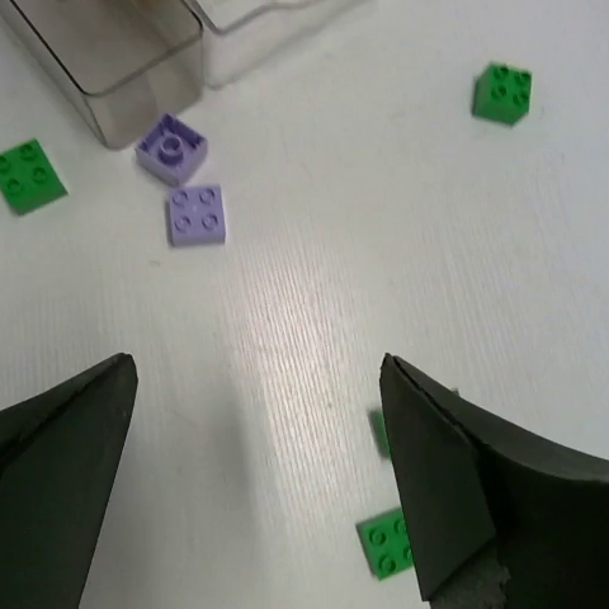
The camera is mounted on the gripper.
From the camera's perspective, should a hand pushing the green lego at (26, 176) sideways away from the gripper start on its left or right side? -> Right.
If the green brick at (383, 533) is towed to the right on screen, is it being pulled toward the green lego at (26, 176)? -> No.
